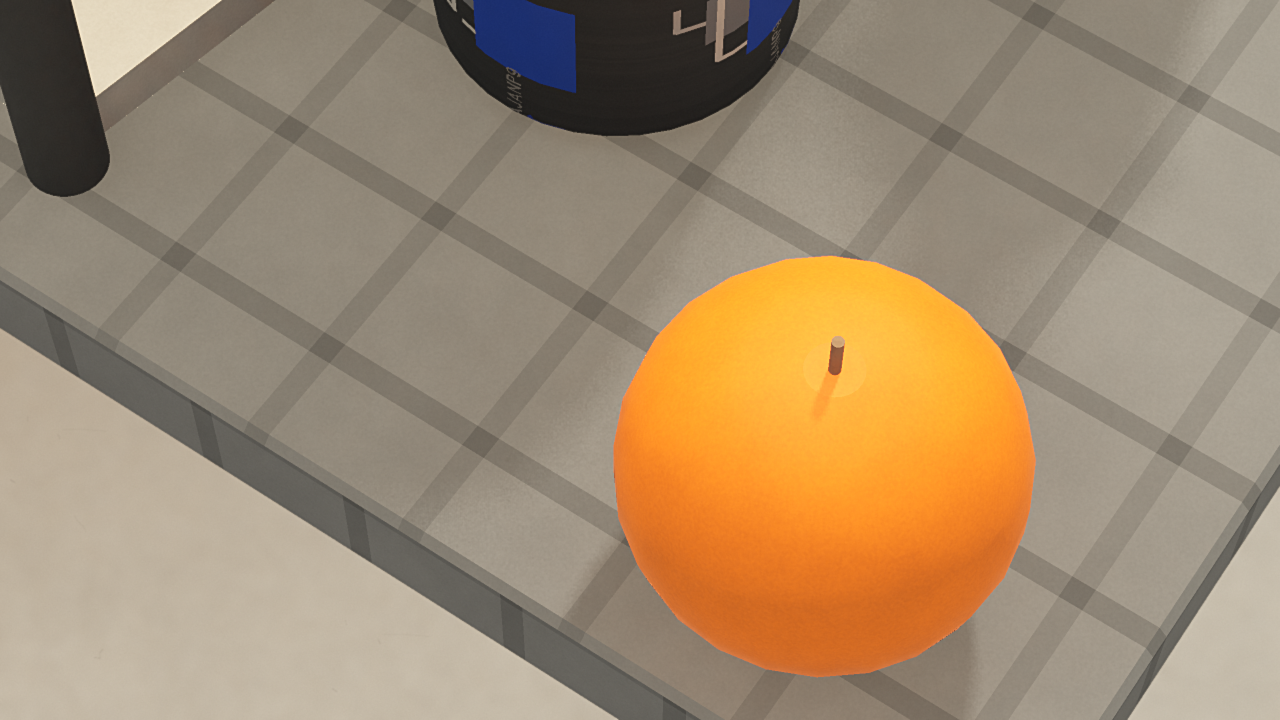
Let me know the depth of pixel <714, 593>. Spell it out.
five hundred eighty-four millimetres

In this picture, how far from the camera is pixel <250, 337>? Spell it out.
six hundred sixty-seven millimetres

Give the 3D distance separating pixel <158, 200> and pixel <714, 593>. Spell it out.
one hundred seventy-five millimetres

Give me the range from the camera to pixel <158, 200>. Spell it out.
six hundred eighty-four millimetres

In this picture, how far from the camera is pixel <739, 426>? Spell it out.
five hundred seventy-five millimetres

Which is farther out, pixel <1161, 317> or pixel <43, 547>?
pixel <43, 547>

Give me the direct distance from pixel <739, 426> to pixel <43, 547>. Spell it out.
one thousand one hundred forty-two millimetres

From where this photo was taken, how far away is pixel <712, 614>? Spell it out.
five hundred eighty-eight millimetres

